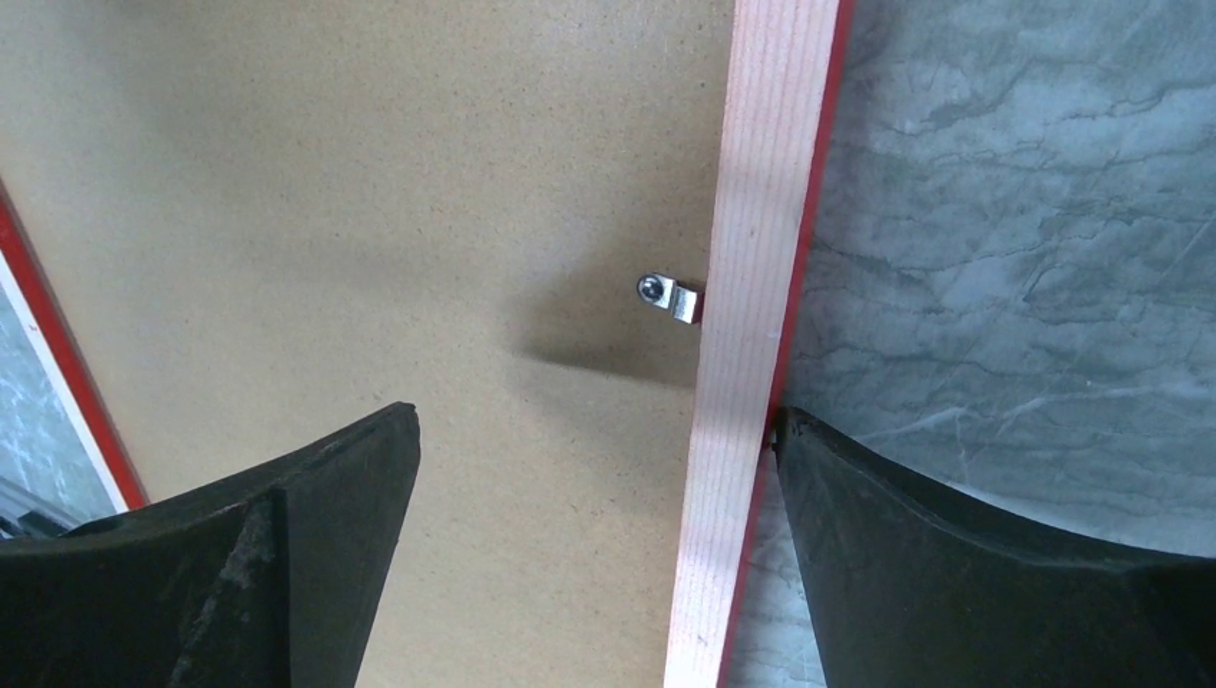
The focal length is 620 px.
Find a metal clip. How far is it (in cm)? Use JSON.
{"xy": [673, 294], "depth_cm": 14.4}
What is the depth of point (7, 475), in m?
0.48
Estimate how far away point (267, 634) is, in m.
0.09
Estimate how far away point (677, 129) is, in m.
0.13
